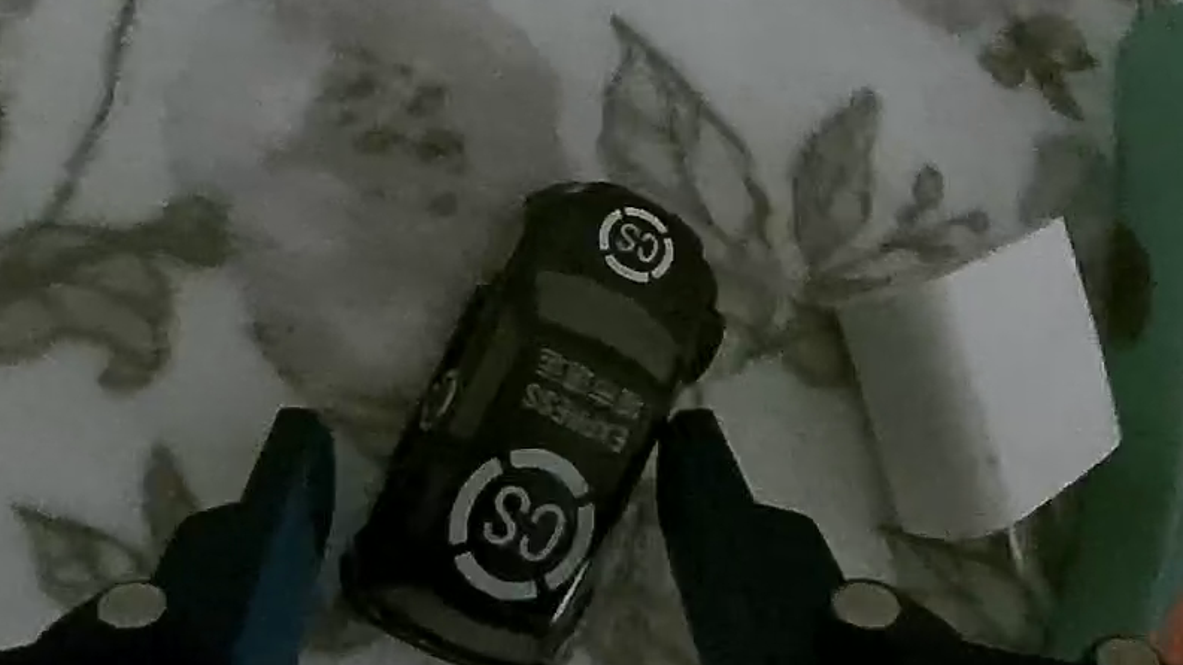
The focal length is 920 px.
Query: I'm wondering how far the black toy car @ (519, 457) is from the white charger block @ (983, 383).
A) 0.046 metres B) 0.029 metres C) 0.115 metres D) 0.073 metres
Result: D
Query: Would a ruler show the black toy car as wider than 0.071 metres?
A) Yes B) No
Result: B
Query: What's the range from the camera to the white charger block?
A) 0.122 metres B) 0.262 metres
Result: A
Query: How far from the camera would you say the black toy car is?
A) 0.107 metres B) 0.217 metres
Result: A
